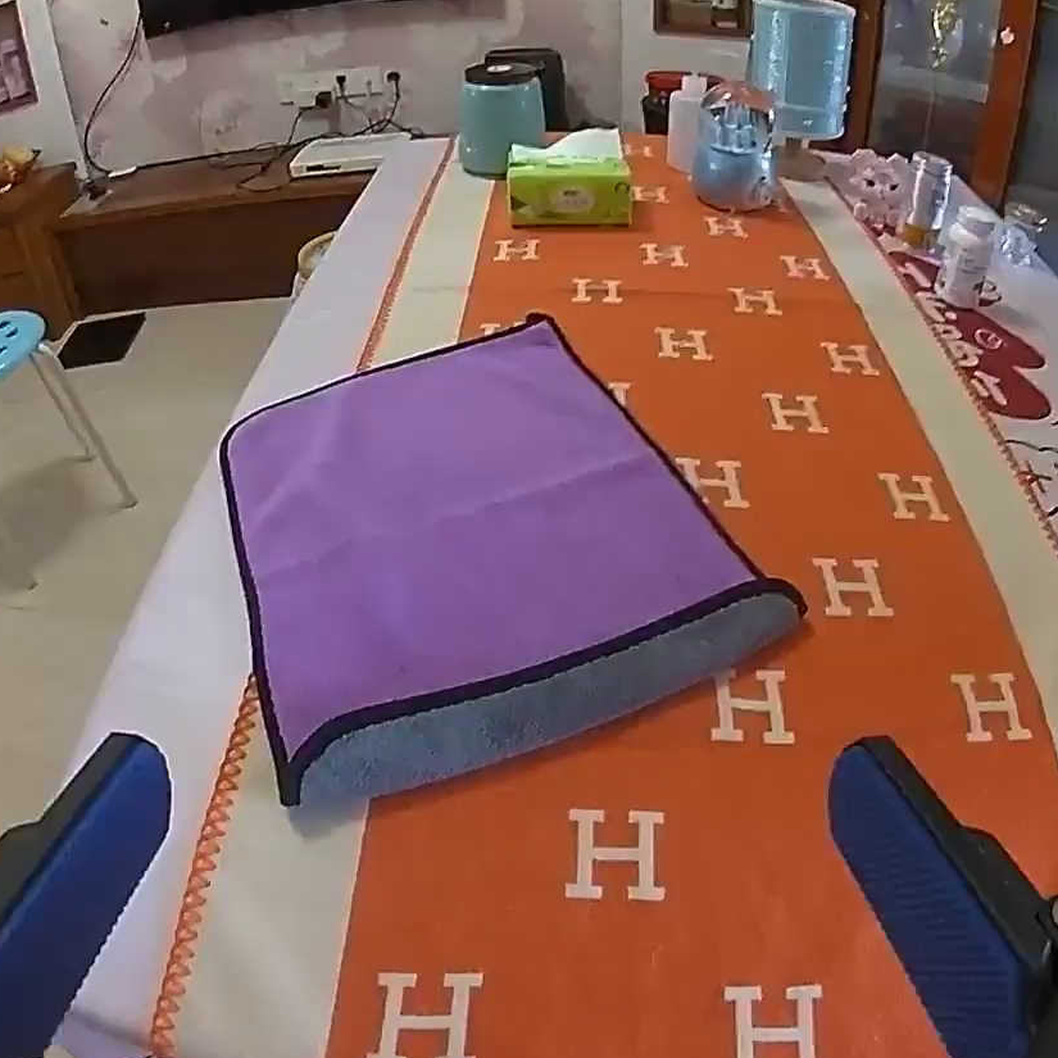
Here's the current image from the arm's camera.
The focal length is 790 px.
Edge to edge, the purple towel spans 0.289 m.
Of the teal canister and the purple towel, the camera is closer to the purple towel.
